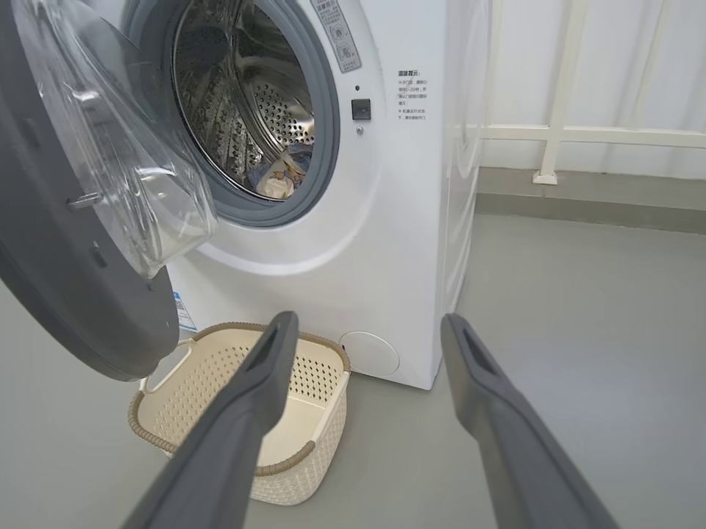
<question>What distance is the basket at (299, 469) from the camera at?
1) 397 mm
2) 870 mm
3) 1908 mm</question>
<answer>1</answer>
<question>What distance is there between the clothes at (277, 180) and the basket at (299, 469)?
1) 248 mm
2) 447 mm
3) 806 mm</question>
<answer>2</answer>
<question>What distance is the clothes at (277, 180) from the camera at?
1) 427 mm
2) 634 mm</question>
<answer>2</answer>
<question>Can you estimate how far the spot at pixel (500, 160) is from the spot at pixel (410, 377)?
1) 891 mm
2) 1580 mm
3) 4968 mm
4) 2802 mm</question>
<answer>1</answer>
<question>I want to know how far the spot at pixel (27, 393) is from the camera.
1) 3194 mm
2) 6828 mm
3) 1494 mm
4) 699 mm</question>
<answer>4</answer>
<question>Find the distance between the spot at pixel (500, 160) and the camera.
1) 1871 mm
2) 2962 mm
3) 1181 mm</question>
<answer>3</answer>
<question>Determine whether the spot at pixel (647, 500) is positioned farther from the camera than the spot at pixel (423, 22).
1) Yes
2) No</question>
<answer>1</answer>
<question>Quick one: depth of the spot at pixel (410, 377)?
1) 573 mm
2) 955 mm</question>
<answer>1</answer>
